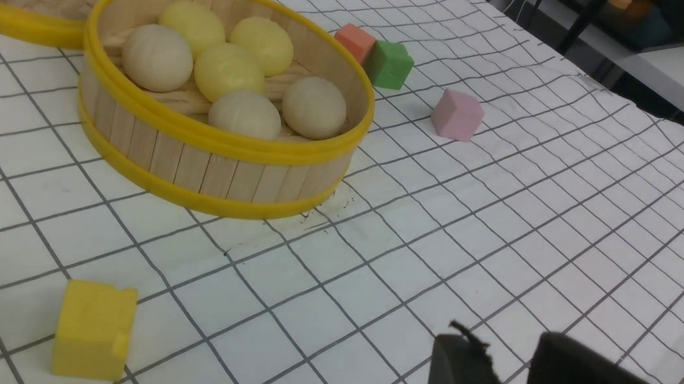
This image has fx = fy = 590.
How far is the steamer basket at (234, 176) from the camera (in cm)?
39.8
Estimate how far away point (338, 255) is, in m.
0.415
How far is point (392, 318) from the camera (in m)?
0.390
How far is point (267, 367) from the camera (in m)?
0.332
